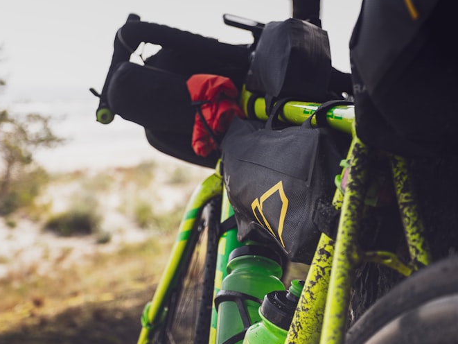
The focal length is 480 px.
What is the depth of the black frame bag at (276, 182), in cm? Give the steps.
Opposite edges: (293, 126), (293, 262)
Actual size ≈ 26.1 cm
Size in the image = 262 - 126 = 136 px
Depth = focal length × actual size / size in the image = 480 × 26.1 / 136 = 92.1 cm
